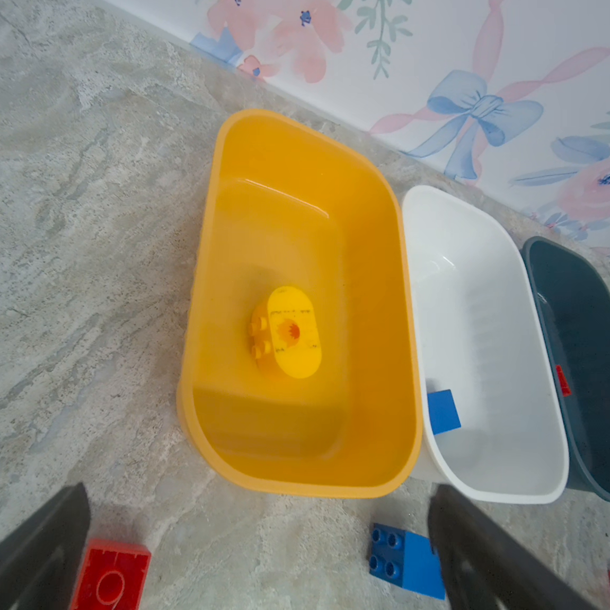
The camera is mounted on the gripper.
If every pixel's x is replaced by image width minus x, does the red lego at <115, 564> then sit to the right or left of the blue lego at <401, 560>?
right
Suppose someone nudged the blue lego at <401, 560> farther from the gripper. In the camera's view, would it shift right or left?
right
